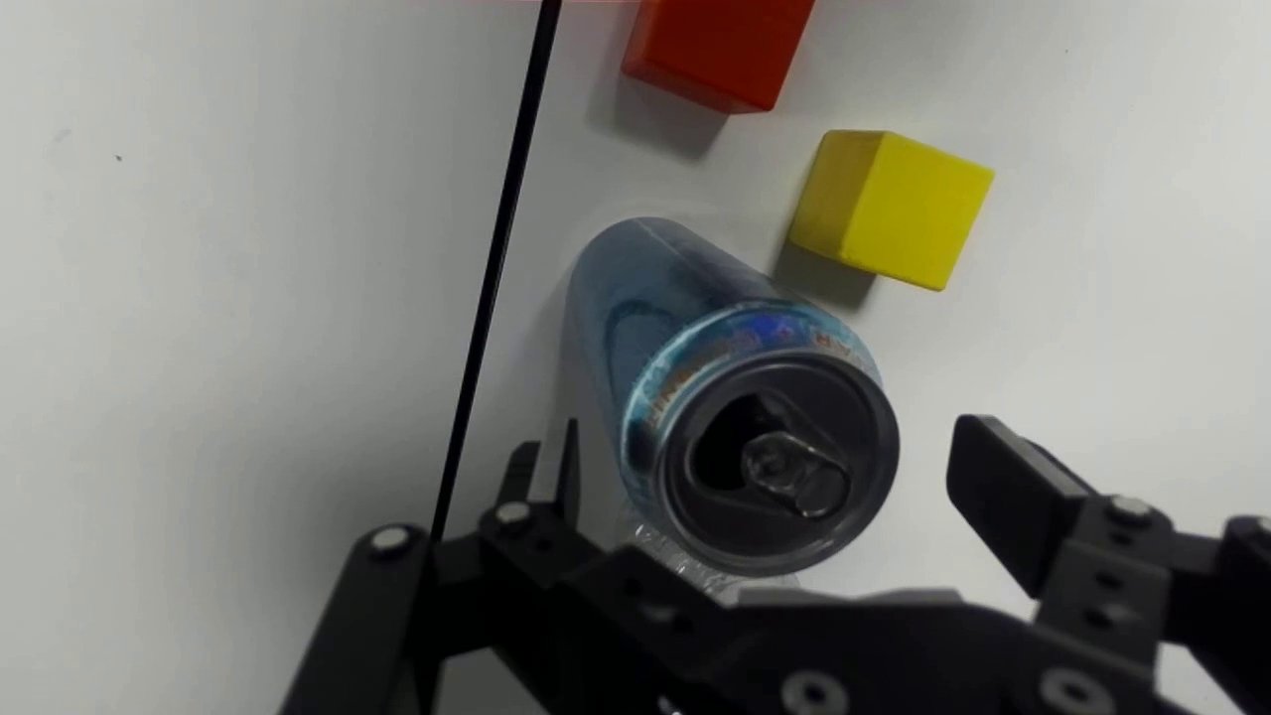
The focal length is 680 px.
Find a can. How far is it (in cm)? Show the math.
Location: (748, 415)
Opposite edges: (647, 518), (785, 290)
Apparent size = sqrt((785 - 647)**2 + (518 - 290)**2) = 267 px
Real size ~ 6.1 cm
Depth = focal length * real size / apparent size = 680 * 6.1 / 267 = 15.5 cm
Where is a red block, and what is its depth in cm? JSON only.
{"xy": [712, 48], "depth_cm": 22.8}
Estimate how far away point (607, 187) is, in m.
0.286
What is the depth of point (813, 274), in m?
0.313
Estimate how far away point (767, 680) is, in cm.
7.2
